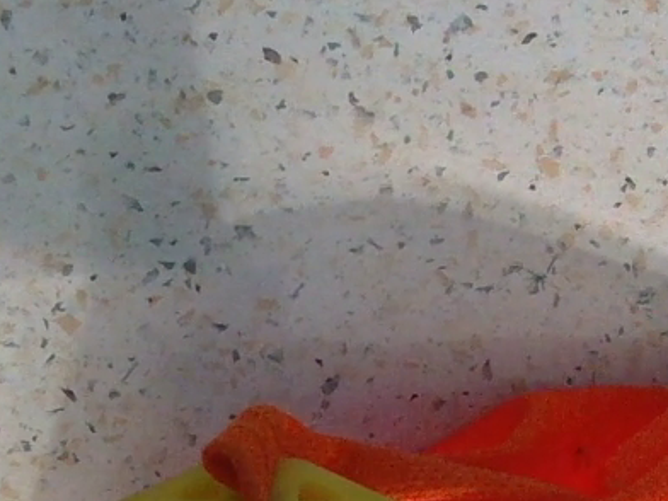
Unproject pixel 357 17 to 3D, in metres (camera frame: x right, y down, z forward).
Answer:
(0.004, -0.044, 0.127)

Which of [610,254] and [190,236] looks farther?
[610,254]

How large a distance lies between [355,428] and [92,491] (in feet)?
0.176

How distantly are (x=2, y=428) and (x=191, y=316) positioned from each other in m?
0.042

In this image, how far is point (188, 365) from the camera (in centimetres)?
12.6

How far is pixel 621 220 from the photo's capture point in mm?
147

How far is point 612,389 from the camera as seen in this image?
14.6 centimetres

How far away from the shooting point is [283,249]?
0.421 feet

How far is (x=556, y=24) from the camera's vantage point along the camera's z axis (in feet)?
0.452

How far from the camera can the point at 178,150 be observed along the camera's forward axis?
121 mm

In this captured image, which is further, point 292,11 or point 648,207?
point 648,207

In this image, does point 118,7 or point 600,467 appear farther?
point 600,467

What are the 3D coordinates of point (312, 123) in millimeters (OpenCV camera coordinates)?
(-4, -24, 127)

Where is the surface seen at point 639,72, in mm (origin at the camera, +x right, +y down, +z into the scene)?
(62, -36, 144)

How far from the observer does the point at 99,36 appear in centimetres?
11.5

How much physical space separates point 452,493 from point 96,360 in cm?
6.9

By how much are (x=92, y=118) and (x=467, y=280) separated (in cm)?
8.0

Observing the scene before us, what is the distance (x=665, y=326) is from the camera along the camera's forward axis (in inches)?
5.99

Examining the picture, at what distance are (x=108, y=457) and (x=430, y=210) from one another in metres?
0.080

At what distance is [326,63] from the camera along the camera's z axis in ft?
0.415

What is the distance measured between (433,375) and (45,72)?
0.096m
